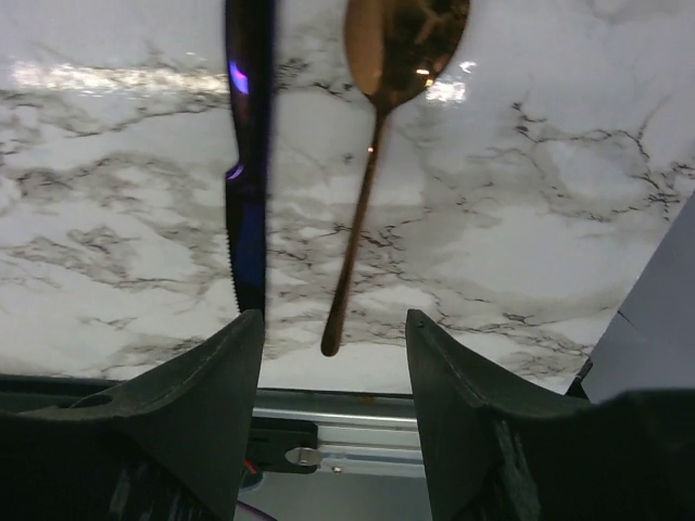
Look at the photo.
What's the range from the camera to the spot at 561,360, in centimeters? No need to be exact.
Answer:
About 27 cm.
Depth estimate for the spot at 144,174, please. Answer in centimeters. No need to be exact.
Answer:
About 19 cm.
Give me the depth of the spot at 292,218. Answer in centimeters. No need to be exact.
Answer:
About 20 cm.
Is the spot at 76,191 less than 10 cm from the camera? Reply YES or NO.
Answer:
NO.
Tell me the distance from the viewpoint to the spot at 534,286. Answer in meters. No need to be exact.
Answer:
About 0.23 m.
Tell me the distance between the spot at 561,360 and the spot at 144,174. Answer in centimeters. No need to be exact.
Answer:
About 26 cm.
